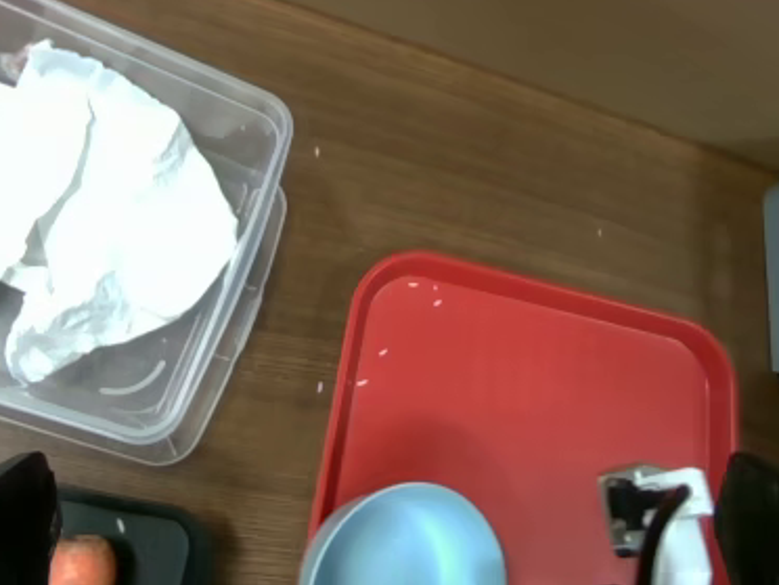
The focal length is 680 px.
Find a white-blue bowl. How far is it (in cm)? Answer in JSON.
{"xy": [403, 556], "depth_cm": 39.8}
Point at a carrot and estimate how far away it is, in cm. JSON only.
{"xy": [82, 579], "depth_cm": 32.7}
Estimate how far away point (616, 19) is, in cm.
44.9
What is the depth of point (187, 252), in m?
0.394
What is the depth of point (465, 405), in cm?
44.9
